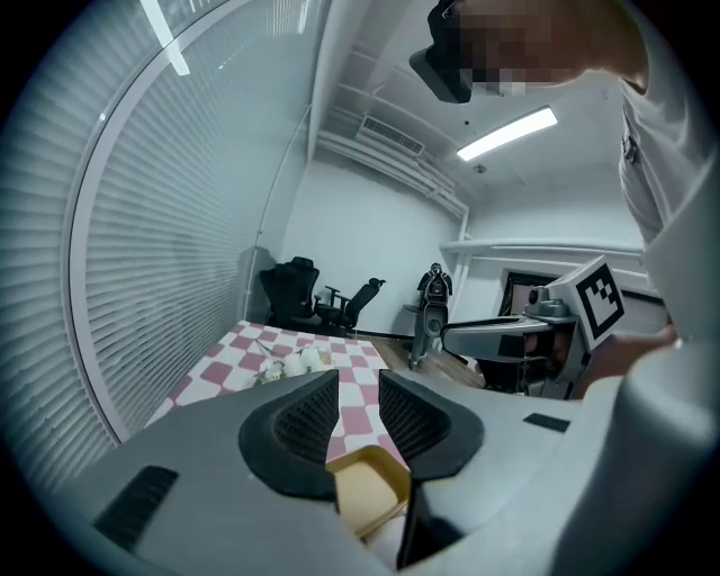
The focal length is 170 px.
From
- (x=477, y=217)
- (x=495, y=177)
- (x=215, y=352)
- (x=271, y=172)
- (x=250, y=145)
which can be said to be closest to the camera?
(x=215, y=352)

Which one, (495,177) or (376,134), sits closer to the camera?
(376,134)

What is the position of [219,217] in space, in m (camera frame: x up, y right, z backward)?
(0.277, -0.555, -0.535)

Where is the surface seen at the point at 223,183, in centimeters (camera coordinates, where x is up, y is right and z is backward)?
(38.6, -50.7, -47.3)

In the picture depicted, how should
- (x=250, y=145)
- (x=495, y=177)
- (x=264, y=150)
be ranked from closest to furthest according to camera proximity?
1. (x=250, y=145)
2. (x=264, y=150)
3. (x=495, y=177)

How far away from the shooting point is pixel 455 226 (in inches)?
121.99

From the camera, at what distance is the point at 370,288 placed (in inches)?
94.90

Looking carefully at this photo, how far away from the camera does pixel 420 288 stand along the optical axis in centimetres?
248.2

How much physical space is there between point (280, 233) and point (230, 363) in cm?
180.4

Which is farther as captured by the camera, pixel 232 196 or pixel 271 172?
pixel 271 172

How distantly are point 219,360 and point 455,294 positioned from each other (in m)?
3.338

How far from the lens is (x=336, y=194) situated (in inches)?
92.01

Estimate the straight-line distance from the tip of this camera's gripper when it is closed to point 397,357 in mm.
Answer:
2557

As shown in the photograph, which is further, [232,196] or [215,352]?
[232,196]

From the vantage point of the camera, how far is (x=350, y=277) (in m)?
2.605

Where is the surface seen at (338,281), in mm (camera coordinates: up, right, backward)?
(82, -325, -2559)

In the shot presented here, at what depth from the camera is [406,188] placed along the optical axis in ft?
8.728

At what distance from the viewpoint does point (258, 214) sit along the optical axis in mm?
943

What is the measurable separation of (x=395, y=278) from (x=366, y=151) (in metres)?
1.987

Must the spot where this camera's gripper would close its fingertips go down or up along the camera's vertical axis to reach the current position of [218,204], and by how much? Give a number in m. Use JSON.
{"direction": "up", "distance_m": 0.368}

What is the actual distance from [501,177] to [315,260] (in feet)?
10.939

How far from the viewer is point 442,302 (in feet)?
6.698

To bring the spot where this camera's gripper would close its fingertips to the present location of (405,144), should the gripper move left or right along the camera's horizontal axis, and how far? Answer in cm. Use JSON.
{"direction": "right", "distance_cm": 59.3}

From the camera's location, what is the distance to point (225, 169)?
445mm

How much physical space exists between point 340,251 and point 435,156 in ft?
7.344

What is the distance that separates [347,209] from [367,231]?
45.0 centimetres

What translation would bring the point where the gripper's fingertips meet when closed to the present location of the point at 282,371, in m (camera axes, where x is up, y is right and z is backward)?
(-0.141, -0.183, -0.236)
